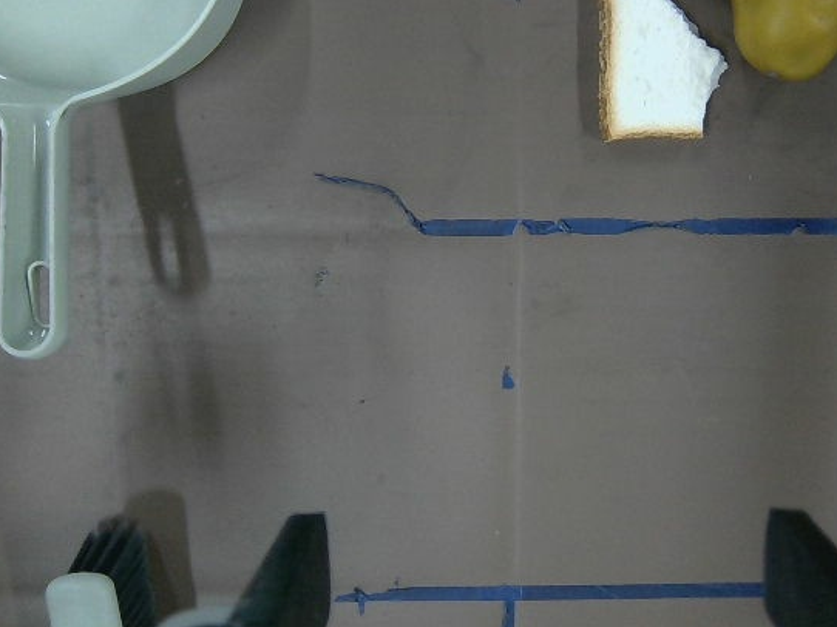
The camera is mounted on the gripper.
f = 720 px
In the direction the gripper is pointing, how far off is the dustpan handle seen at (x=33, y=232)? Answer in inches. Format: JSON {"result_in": 8.1}
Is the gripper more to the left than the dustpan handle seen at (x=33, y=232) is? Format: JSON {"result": false}
